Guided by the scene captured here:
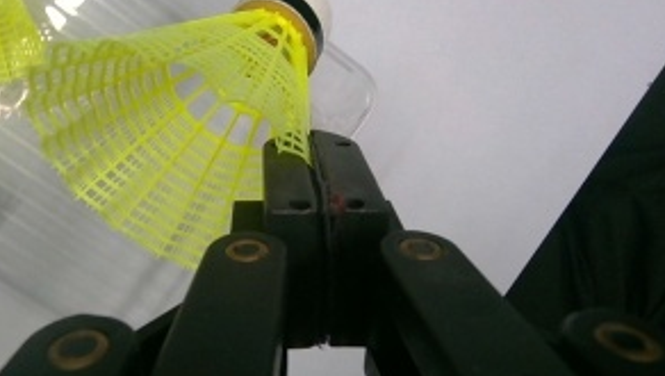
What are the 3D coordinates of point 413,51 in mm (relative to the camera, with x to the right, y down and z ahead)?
(40, -69, 257)

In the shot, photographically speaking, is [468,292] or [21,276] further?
[21,276]

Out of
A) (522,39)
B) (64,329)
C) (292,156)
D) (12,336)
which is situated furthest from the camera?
(522,39)

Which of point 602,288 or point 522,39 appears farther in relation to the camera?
point 602,288

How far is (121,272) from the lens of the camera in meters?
0.222

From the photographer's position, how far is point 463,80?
265 mm

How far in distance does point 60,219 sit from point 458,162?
0.649ft

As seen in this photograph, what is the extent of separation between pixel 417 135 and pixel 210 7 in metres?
0.119

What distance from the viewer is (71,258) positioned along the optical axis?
216mm

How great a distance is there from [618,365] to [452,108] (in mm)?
215

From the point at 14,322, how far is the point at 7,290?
15mm

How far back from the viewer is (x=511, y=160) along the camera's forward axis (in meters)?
0.273

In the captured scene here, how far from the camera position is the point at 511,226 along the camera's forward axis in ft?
0.898

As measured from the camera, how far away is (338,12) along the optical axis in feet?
0.808

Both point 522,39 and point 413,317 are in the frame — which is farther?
point 522,39

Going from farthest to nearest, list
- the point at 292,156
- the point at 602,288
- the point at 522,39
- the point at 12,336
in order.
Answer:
the point at 602,288
the point at 522,39
the point at 12,336
the point at 292,156

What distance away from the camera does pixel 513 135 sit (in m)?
0.273

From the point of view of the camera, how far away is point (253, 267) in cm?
7.4

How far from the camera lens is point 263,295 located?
0.221 feet

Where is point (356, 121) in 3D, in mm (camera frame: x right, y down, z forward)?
(11, -33, 250)

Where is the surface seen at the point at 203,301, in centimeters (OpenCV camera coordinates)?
(-1.7, 1.5, 6.5)

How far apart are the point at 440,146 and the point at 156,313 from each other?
16.5cm
